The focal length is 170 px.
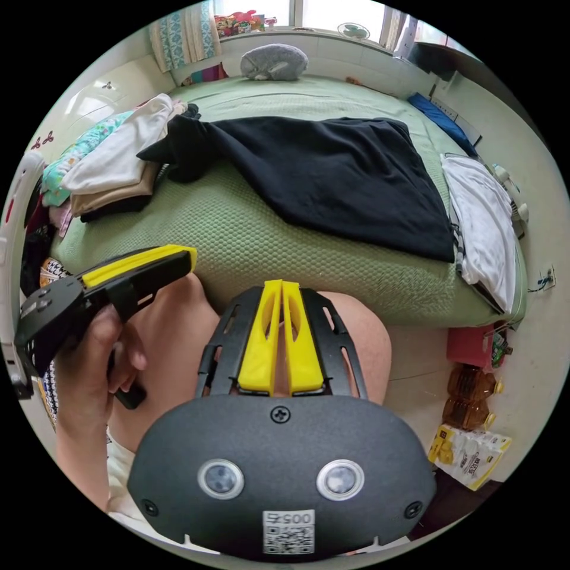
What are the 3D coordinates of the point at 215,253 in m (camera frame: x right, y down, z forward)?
(-0.091, -0.045, 0.199)

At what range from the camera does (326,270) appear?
194mm

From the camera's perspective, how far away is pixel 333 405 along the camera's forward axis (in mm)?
47

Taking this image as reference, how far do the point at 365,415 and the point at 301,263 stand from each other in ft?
0.552

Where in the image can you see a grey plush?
(274, 61)

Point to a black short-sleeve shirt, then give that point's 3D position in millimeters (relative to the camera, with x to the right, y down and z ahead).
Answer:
(332, 172), at (65, -163, 195)

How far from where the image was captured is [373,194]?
7.52 inches

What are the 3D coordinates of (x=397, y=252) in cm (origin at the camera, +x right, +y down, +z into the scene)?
(14.7, -4.7, 18.8)

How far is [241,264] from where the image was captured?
19.9 cm

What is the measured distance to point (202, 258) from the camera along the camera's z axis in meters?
0.201

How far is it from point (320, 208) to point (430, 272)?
0.596 ft

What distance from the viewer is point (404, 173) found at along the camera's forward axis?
8.07 inches

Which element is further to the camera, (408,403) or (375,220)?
(408,403)

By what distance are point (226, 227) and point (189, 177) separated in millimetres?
143

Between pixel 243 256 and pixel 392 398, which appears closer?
pixel 243 256

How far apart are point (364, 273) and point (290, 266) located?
0.093 m

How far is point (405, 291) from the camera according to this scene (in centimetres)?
19.3

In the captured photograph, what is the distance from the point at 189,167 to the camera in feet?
0.665

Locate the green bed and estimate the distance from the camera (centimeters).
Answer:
[249, 237], 19.6 centimeters
